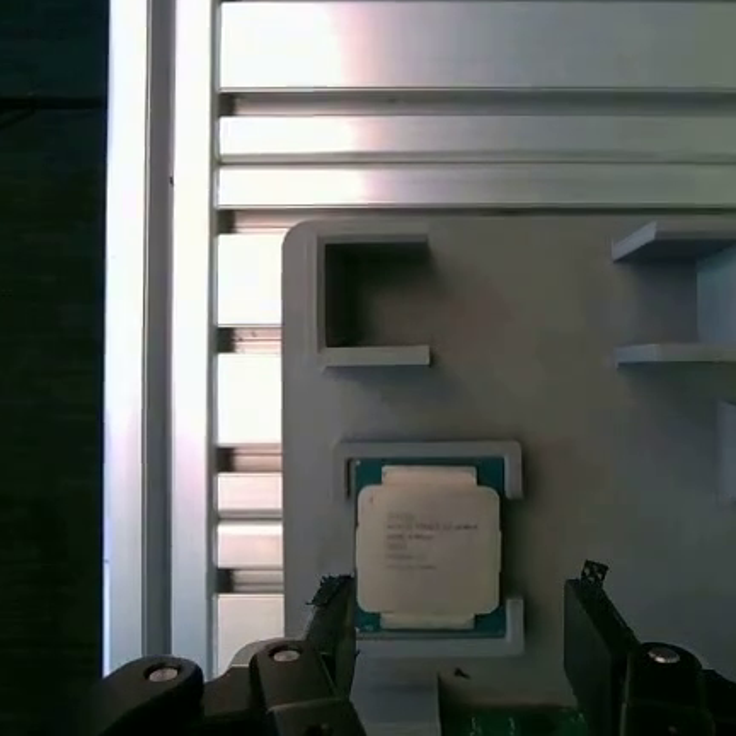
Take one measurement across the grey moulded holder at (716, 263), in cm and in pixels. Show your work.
Actual size: about 3.8 cm
Opposite edges: (693, 220), (696, 361)
Apparent size = sqrt((696 - 693)^2 + (361 - 220)^2) = 141 px
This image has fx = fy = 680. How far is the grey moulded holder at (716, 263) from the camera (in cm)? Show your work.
Distance from the camera = focal length * actual size / apparent size = 680 * 3.8 / 141 = 18.3 cm
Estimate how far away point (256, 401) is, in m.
0.225
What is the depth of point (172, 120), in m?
0.231
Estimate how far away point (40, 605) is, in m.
1.046
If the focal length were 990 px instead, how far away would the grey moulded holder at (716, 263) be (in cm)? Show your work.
Distance from the camera = focal length * actual size / apparent size = 990 * 3.8 / 141 = 26.7 cm
